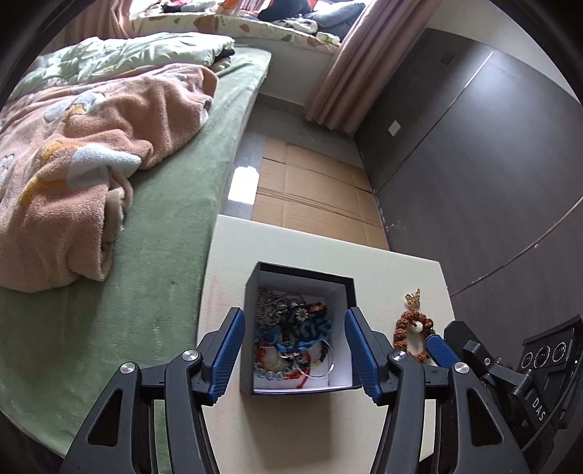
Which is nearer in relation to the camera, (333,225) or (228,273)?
(228,273)

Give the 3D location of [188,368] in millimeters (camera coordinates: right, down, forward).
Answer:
(-38, 42, 69)

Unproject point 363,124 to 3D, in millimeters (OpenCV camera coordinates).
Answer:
(542, -993, 1471)

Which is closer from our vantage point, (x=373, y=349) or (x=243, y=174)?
(x=373, y=349)

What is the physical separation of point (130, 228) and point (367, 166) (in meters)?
1.460

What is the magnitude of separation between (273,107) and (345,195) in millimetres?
924

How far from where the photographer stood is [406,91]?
992mm

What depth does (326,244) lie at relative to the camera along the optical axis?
322 millimetres

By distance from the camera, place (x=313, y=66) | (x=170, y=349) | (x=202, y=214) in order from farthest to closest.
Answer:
(x=313, y=66) > (x=202, y=214) > (x=170, y=349)

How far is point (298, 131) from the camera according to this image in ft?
4.445

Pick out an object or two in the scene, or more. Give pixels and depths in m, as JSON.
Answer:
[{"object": "green bed", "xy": [175, 226], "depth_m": 0.248}, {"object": "black jewelry box", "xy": [301, 330], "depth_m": 0.221}, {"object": "white table", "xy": [394, 270], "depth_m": 0.351}]

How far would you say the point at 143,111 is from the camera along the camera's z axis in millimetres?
241

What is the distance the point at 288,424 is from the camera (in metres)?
0.183

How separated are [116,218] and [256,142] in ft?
3.668

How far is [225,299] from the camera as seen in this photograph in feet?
0.749

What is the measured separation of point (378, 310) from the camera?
0.977 feet

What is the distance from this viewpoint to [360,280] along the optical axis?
1.026ft

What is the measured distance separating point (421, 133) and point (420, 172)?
0.759 feet
